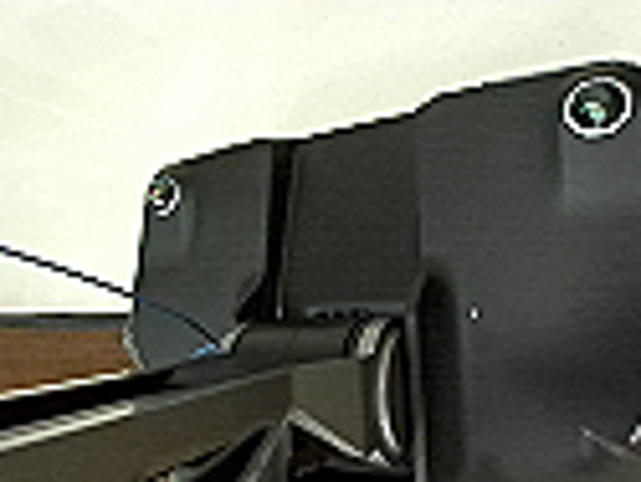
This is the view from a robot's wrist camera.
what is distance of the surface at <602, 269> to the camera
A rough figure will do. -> Its depth is about 37cm.
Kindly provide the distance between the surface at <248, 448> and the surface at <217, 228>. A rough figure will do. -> roughly 36cm
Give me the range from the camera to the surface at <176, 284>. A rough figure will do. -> Its depth is about 63cm.
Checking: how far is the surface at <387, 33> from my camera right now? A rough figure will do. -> It's roughly 83cm from the lens.
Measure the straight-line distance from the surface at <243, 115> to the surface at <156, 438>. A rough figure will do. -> About 83cm apart.
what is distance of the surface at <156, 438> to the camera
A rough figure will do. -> Approximately 22cm.
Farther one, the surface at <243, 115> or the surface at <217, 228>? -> It's the surface at <243, 115>.
